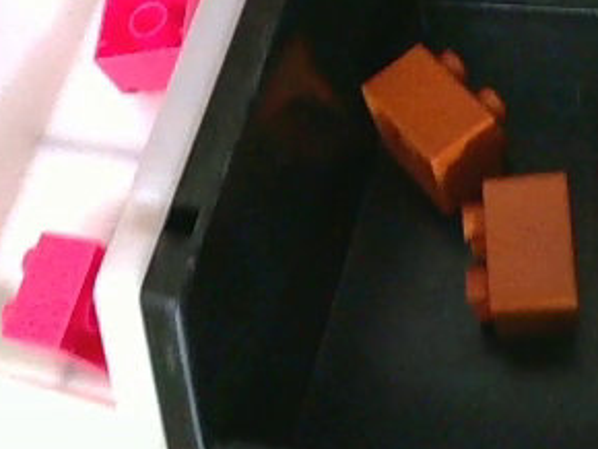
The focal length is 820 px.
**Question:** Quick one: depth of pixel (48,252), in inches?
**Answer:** 8.9 inches.

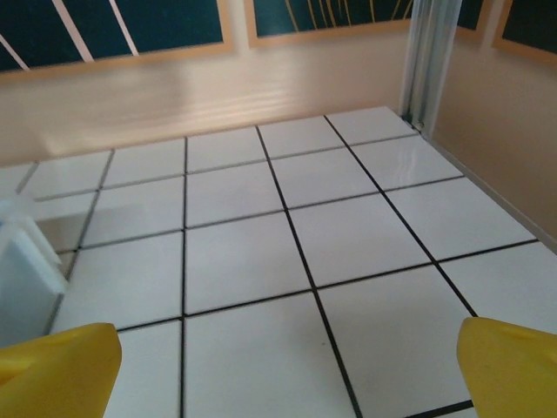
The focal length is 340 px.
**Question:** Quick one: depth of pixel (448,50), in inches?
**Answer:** 17.5 inches.

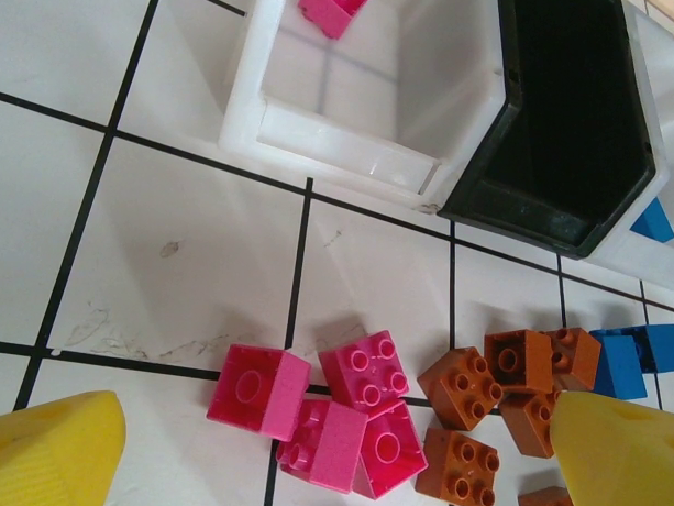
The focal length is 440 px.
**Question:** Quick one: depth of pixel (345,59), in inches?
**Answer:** 10.8 inches.

